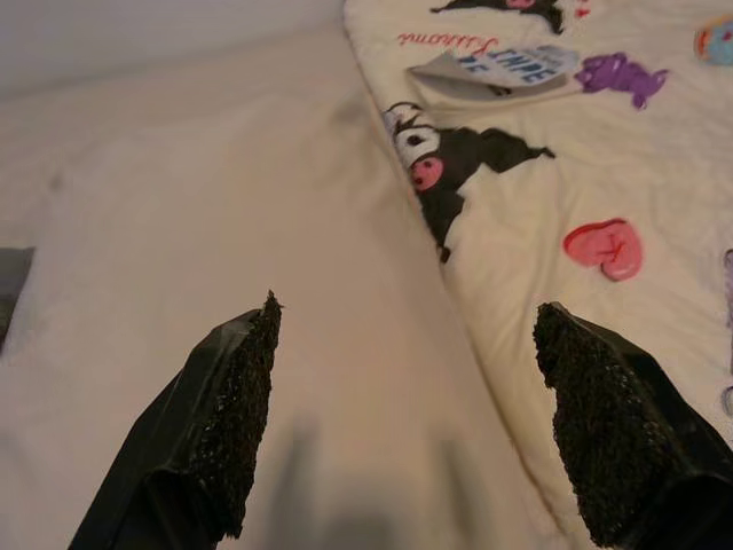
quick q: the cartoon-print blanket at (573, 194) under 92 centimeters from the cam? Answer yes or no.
Yes.
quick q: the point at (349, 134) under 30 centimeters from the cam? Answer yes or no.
No.
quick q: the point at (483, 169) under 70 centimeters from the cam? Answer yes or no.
Yes.
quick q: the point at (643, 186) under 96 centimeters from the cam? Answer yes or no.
Yes.
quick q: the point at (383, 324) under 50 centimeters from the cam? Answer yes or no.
Yes.
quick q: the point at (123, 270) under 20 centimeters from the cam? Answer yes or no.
No.
